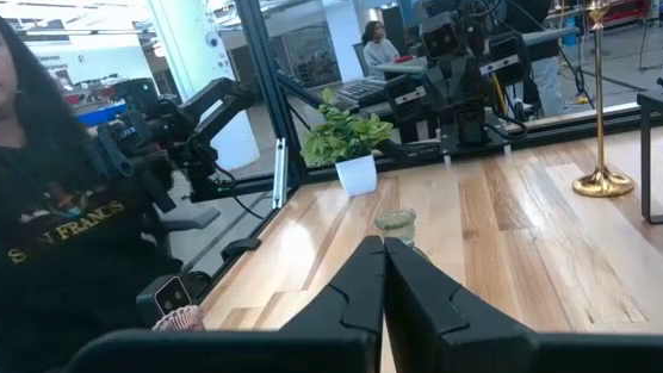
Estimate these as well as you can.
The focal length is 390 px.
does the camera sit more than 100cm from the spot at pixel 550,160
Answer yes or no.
no
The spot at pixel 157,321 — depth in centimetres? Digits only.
41.2
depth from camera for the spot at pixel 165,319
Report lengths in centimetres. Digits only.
40.4
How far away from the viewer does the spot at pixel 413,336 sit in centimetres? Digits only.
7.2
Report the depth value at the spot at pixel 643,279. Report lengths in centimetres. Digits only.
32.2
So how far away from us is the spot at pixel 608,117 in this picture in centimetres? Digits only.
66.6
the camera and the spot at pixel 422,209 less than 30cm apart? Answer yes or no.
no
